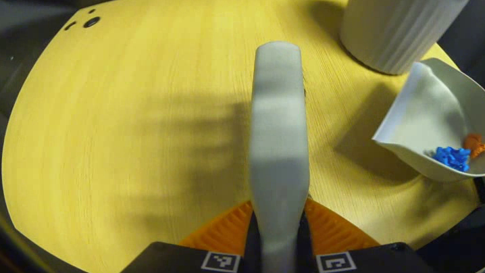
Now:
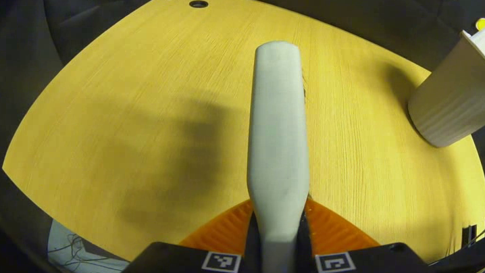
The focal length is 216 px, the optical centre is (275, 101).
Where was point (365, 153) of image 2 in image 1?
hidden
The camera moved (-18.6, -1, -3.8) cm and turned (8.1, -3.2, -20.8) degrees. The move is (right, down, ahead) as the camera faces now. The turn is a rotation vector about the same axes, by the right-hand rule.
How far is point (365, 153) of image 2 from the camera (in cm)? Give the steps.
Match in image 1: hidden, so can't triangulate
Depth by eye ≈ 33.6 cm
